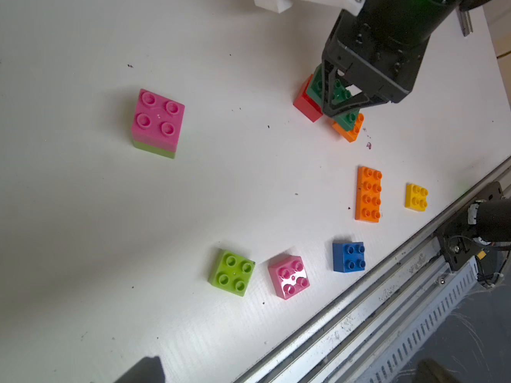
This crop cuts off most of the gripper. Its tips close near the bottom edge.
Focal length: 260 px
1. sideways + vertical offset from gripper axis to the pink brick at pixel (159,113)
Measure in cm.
9.6 left and 7.1 up
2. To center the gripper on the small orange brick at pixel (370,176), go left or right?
right
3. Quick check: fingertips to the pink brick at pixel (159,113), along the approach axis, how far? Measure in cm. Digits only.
14.6
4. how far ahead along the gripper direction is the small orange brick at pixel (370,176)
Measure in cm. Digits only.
25.1
